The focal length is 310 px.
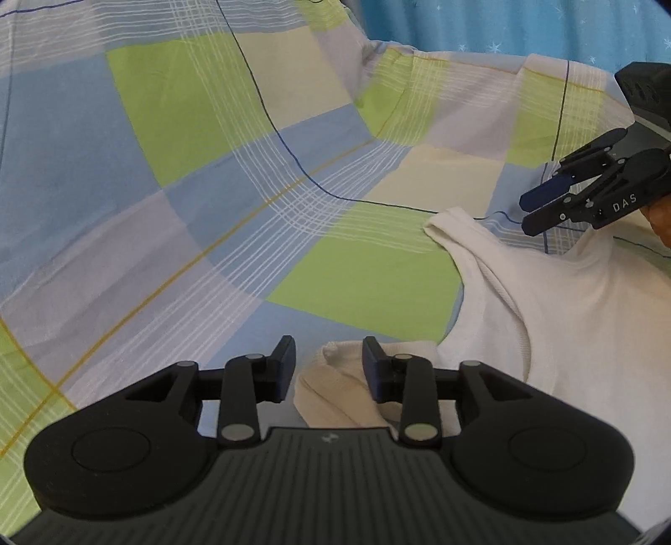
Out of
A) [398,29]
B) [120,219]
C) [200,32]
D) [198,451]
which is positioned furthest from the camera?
[398,29]

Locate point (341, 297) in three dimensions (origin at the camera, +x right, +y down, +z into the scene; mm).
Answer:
(9, 23, 250)

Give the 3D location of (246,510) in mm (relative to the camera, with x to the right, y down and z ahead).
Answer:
(-14, 40, 39)

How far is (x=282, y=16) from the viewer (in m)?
0.351

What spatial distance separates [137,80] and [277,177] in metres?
0.194

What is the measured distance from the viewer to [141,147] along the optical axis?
0.218 m

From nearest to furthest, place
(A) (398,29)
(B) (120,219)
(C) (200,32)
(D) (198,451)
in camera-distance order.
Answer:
(D) (198,451) < (B) (120,219) < (C) (200,32) < (A) (398,29)

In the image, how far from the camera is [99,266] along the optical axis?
0.607ft

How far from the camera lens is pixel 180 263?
246mm

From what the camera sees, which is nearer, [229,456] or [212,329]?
[229,456]

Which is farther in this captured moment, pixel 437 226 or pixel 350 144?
pixel 350 144

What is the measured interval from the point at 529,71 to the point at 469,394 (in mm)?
513

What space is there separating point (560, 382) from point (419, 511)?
0.162 meters

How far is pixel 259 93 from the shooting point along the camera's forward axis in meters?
0.333

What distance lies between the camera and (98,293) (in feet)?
0.599

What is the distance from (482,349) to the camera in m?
0.180

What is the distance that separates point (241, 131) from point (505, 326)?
0.316 metres

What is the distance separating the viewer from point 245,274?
0.922 ft

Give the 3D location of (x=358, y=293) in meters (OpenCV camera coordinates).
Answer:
(0.023, 0.020, 0.251)

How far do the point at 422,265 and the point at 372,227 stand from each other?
0.257 ft

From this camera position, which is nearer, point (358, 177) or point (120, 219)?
point (120, 219)

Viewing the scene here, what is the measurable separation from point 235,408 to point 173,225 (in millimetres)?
219

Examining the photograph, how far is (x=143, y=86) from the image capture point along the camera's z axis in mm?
212
